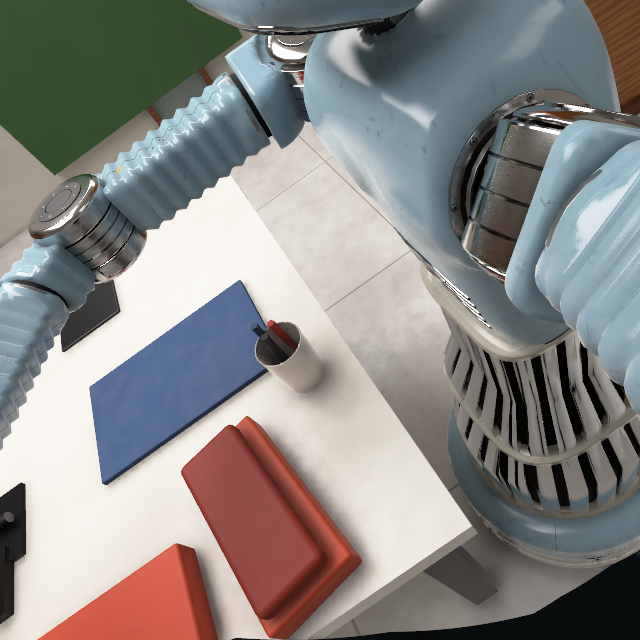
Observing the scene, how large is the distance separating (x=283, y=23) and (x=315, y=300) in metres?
0.621

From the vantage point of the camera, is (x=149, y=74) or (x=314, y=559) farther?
(x=149, y=74)

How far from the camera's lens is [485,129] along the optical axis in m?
0.324

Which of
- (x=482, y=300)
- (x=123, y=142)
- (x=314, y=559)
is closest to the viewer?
(x=482, y=300)

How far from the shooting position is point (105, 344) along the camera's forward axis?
41.45 inches

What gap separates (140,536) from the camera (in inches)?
29.57

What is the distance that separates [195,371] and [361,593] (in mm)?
463

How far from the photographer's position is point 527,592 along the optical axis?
44.58 inches

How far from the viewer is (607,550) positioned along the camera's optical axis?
0.962m

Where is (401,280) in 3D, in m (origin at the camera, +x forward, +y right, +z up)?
(1.787, 0.295, 0.143)

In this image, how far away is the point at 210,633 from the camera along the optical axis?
60.9 cm

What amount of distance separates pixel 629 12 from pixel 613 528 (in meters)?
1.487

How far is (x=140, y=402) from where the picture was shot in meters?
0.893

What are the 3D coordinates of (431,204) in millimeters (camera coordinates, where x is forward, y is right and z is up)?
(346, 78, 81)

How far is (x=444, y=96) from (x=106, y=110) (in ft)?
10.881

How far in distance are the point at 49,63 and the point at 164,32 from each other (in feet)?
2.222

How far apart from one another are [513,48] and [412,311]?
1.402 metres

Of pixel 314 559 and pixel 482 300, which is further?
pixel 314 559

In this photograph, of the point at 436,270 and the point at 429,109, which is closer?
the point at 429,109

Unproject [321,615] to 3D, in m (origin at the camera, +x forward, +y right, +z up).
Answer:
(0.585, 0.002, -0.349)

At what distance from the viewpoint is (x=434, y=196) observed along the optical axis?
34.3 centimetres

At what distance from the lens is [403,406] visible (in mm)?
1513

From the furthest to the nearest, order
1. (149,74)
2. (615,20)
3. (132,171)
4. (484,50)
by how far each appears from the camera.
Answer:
1. (149,74)
2. (615,20)
3. (132,171)
4. (484,50)
